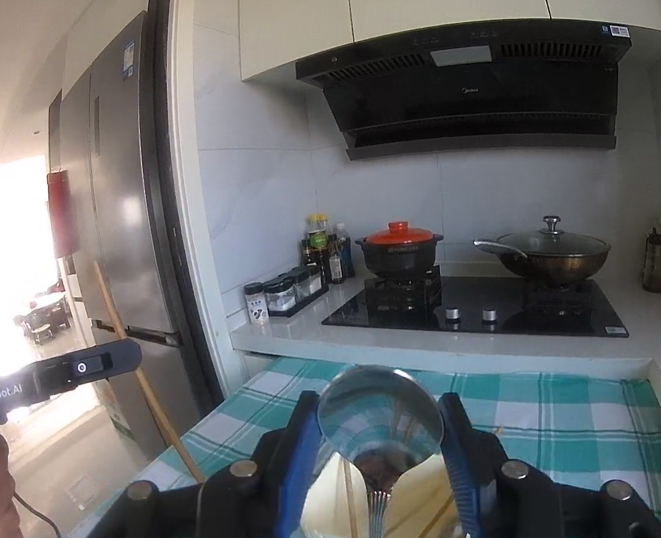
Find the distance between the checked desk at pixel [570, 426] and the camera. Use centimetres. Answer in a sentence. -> Relative to the camera, the checked desk at pixel [570, 426] sits at a depth of 44.4 centimeters.
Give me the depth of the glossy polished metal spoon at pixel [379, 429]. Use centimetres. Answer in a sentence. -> The depth of the glossy polished metal spoon at pixel [379, 429] is 9.5 centimeters.
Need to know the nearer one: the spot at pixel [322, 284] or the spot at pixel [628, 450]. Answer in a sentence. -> Between the spot at pixel [322, 284] and the spot at pixel [628, 450], the one more in the foreground is the spot at pixel [628, 450].
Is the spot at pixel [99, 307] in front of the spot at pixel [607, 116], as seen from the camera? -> no
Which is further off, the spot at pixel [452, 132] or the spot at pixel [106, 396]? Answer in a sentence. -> Of the spot at pixel [452, 132] and the spot at pixel [106, 396], the camera is farther from the spot at pixel [106, 396].
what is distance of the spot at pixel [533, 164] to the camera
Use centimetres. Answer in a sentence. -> In this image, the depth of the spot at pixel [533, 164] is roughly 99.6 centimeters.
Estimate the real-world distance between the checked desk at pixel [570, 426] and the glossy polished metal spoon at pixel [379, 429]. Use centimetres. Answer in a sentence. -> distance from the checked desk at pixel [570, 426] to the glossy polished metal spoon at pixel [379, 429] is roughly 55.0 centimeters
